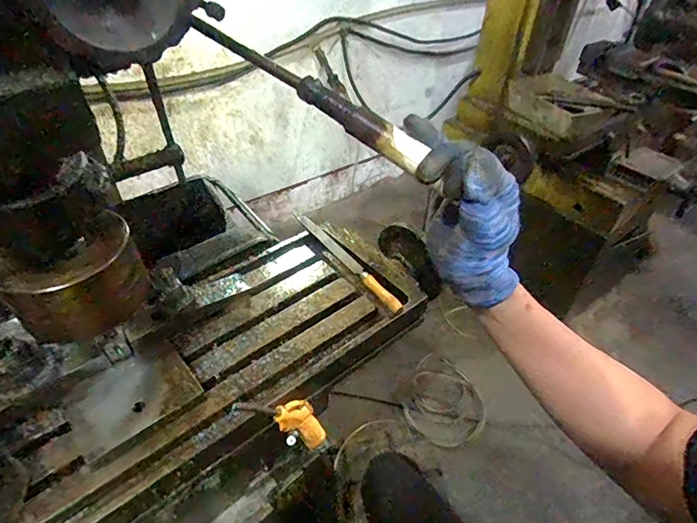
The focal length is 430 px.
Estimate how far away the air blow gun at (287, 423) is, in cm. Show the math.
Opposite edges: (238, 402), (323, 446)
Actual size ≈ 11.7 cm
Size in pixels = √((323 - 238)² + (446 - 402)²) = 96 px
Distance from the camera = focal length · actual size / size in pixels = 430 · 11.7 / 96 = 52.4 cm
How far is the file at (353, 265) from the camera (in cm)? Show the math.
Opposite edges: (294, 215), (400, 312)
Actual size ≈ 22.9 cm
Size in pixels = √((400 - 294)² + (312 - 215)²) = 144 px
Distance from the camera = focal length · actual size / size in pixels = 430 · 22.9 / 144 = 68.4 cm
